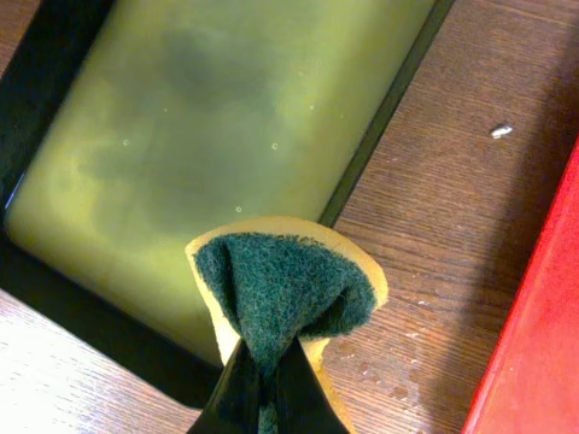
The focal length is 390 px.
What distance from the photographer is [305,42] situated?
0.224 m

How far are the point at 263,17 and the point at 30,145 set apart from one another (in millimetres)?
158

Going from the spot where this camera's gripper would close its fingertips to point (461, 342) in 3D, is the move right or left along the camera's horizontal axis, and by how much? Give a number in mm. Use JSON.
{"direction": "right", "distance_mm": 97}

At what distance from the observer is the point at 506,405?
20.7 centimetres

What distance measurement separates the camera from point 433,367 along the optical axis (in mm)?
213

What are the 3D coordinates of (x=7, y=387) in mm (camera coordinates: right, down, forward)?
(-175, 106, 232)

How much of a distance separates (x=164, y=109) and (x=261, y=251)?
171 mm

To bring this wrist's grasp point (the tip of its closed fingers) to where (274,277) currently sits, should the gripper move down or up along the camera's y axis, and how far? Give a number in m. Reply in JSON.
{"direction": "up", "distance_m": 0.021}

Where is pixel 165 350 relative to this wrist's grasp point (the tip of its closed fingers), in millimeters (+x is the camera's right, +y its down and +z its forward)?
(-63, 39, 117)

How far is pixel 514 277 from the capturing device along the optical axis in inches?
8.37

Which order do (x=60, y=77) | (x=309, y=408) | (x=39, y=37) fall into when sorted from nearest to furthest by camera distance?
(x=309, y=408)
(x=39, y=37)
(x=60, y=77)

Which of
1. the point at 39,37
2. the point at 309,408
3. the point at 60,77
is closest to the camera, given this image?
the point at 309,408

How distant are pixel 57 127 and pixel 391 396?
250 millimetres

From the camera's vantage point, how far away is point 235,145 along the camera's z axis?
0.224 metres

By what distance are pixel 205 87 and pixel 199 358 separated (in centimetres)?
15.6

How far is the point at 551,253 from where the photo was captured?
0.209 meters

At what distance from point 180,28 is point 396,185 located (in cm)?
15.7

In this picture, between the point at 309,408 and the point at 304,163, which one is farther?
the point at 304,163

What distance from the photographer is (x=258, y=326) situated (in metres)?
0.082

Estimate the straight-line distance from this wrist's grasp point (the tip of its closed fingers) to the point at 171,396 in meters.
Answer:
0.113

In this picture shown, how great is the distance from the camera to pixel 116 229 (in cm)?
22.6

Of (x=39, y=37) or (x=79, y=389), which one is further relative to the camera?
(x=79, y=389)

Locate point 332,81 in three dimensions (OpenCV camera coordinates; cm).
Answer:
(2.4, -7.6, 22.2)

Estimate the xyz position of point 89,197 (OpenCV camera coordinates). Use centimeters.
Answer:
(-12.0, -1.2, 22.8)

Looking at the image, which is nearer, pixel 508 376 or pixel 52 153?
pixel 508 376

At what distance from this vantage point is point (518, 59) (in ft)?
0.718
